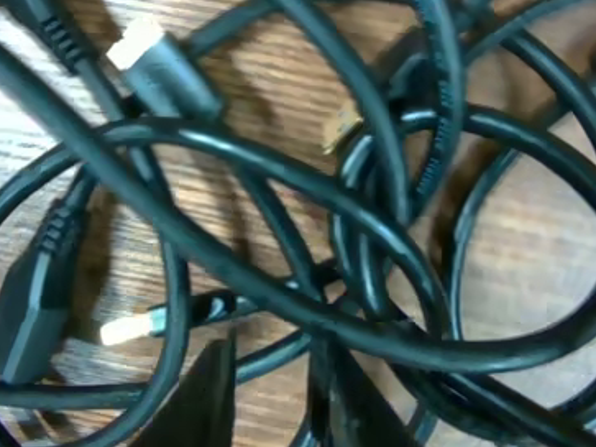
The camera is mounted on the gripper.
Q1. Panning which way, right or left, would bring the silver plug through the centre of the view before it exits?
A1. left

Q2. Suppose a half-photo thumbnail must include the silver plug. Which half, left or right, should it show?
A2. left

